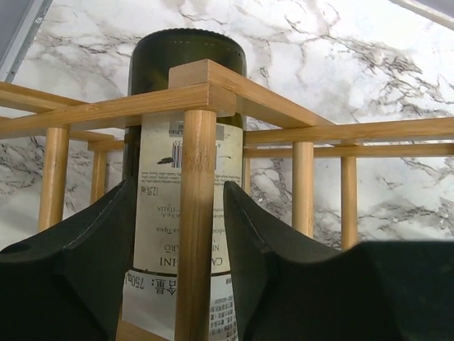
<question>Holding the camera still, in which sideways direction must the wine bottle seen at (153, 143) be moved to be centred in the image?</question>
<answer>right</answer>
<question>Is moving the gripper left a move away from the light-brown wooden lattice wine rack seen at (204, 91)?</question>
<answer>yep</answer>
<question>Which vertical direction in the frame gets the light-brown wooden lattice wine rack seen at (204, 91) over to the wine bottle seen at (153, 143)?</question>
<answer>down</answer>
